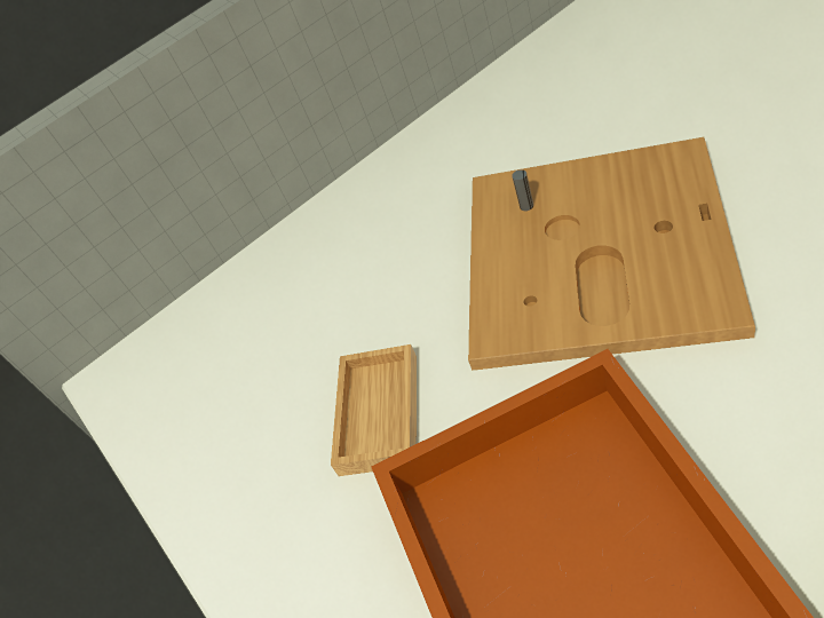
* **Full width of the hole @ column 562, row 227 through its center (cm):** 2.0 centimeters
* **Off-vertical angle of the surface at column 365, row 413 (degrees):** 90 deg
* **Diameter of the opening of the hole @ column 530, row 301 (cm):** 0.7 centimeters
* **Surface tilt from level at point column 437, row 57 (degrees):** 90 deg
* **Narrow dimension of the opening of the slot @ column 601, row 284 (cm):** 2.6 centimeters
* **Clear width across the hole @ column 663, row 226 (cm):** 1.0 centimeters
